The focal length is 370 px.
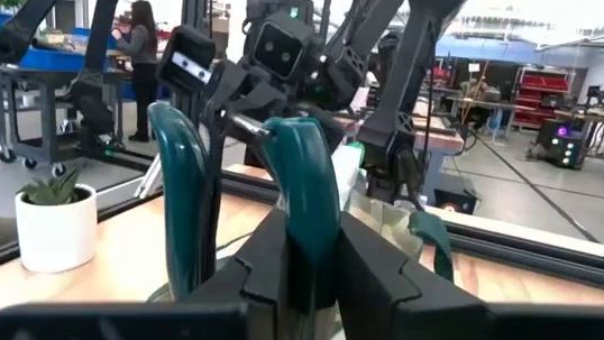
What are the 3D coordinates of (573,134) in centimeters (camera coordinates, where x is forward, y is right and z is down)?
(504.4, 359.8, -48.0)

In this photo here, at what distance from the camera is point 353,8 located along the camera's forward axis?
0.468 m

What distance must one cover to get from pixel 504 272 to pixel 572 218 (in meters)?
3.454

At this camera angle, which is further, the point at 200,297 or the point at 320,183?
the point at 320,183

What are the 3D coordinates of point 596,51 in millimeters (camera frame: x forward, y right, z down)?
(4757, 3681, -1492)

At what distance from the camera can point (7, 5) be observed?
9.384ft

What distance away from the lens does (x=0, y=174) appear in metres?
2.661

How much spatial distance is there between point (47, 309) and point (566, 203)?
4.504 meters

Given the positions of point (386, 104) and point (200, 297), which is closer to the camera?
point (200, 297)

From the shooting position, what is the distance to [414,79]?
1.760ft

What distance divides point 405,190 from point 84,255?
0.444 m

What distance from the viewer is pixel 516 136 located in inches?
207.14

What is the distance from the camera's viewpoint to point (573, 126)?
16.459 feet

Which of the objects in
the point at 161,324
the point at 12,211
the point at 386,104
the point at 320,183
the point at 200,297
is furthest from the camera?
the point at 12,211

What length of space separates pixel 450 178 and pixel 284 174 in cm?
252.0

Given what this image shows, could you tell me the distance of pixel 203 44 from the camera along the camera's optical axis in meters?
0.337

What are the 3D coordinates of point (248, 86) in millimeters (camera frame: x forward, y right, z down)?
(322, -48, -74)

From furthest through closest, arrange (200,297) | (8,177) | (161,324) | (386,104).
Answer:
1. (8,177)
2. (386,104)
3. (200,297)
4. (161,324)

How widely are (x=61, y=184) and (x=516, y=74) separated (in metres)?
5.609

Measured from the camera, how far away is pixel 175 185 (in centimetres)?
9.7

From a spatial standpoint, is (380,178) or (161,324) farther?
(380,178)

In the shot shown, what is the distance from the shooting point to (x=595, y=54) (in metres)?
4.770

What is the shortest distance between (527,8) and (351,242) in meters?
5.717
